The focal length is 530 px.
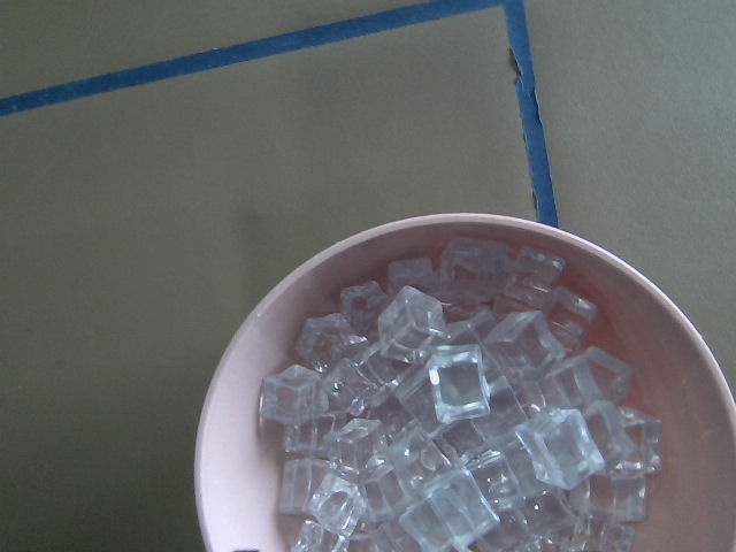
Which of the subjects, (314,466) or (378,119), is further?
(378,119)

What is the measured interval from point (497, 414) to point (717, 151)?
0.598 feet

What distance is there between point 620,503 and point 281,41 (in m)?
0.286

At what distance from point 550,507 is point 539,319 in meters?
0.084

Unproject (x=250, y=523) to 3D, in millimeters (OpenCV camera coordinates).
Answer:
(-52, 108, 231)

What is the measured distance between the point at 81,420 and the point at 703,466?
32.3cm

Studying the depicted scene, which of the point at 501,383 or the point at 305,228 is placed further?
the point at 305,228

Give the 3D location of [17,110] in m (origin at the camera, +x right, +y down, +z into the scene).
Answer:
(-0.209, -0.097, 0.314)

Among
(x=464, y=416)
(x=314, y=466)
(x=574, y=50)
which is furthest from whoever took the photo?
(x=574, y=50)

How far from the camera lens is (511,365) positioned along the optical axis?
0.228m

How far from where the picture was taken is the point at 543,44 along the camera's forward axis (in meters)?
0.281

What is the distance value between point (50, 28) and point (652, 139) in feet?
1.132

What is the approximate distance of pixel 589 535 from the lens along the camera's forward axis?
0.235 meters

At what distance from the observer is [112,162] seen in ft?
1.014

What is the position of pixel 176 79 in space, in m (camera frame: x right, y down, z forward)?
(-0.110, -0.111, 0.303)

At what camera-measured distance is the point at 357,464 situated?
24.6 cm

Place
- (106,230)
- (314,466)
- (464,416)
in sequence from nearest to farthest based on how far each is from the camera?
(464,416) → (314,466) → (106,230)

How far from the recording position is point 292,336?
9.78 inches

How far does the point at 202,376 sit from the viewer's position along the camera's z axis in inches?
12.15

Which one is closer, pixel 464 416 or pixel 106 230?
pixel 464 416

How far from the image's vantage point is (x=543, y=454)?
204 mm

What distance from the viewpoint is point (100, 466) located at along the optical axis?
12.50 inches

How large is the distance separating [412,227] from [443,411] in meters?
0.075
